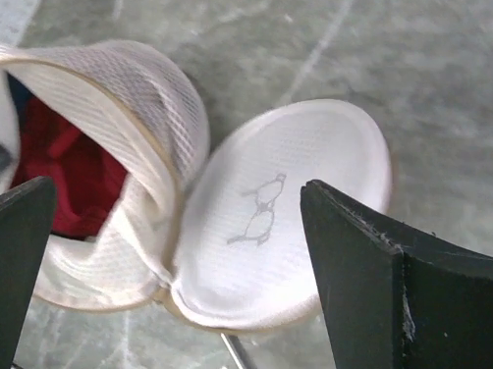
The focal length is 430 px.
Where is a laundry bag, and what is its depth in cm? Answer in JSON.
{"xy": [196, 248], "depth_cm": 27.5}
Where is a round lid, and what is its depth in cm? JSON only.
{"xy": [243, 284], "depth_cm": 23.8}
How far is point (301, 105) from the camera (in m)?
0.284
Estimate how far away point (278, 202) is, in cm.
25.5
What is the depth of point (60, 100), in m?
0.270
